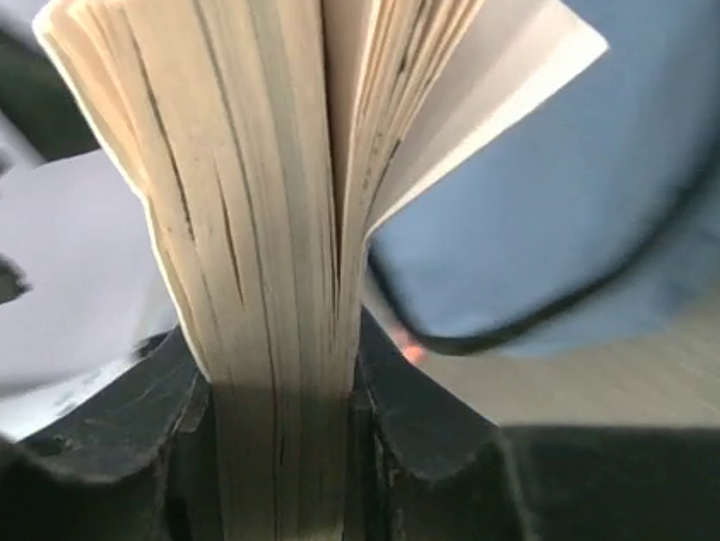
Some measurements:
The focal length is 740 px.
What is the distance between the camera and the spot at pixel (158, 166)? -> 8.5 centimeters.
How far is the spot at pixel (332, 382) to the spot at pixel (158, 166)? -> Around 4.0 centimeters.
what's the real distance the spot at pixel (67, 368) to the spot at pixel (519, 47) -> Looks like 92.6 centimeters.
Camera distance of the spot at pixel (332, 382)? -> 10.5 centimeters, roughly.
